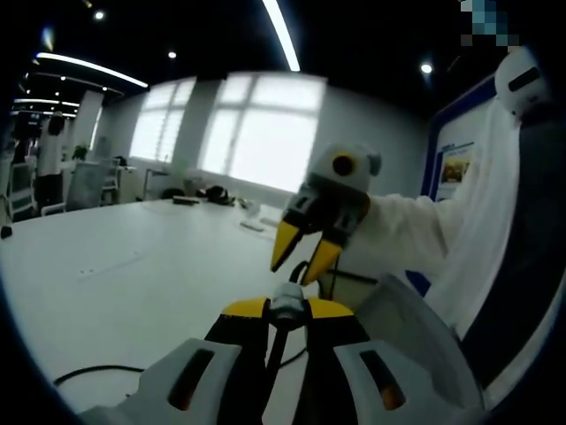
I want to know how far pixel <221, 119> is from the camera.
The depth of pixel <221, 119> is 2.507 m.
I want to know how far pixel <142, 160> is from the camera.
The depth of pixel <142, 160> is 2.855 m.
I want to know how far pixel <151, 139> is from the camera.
The depth of pixel <151, 139> is 2.775 m.
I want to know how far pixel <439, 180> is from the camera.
The depth of pixel <439, 180> is 1.571 m.
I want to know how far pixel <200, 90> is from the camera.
The depth of pixel <200, 90> is 2.479 m.
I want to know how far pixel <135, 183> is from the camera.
The depth of pixel <135, 183> is 2.570 m.
